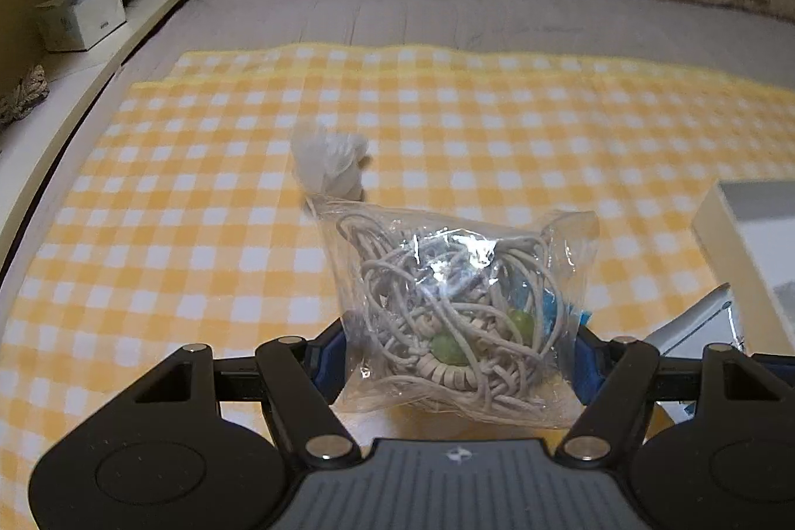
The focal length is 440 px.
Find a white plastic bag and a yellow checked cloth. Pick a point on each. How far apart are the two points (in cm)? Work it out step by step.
White plastic bag: pixel (460, 315), depth ≈ 12.5 cm
Yellow checked cloth: pixel (181, 235), depth ≈ 28.1 cm
Gap across the image ≈ 20.9 cm
Depth gap = 28.1 - 12.5 = 15.6 cm
Total distance = √(gap across the image² + depth gap²) = √(20.9² + 15.6²) = 26.1 cm
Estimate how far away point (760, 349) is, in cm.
24.6
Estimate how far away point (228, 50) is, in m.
0.464
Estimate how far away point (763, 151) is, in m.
0.422
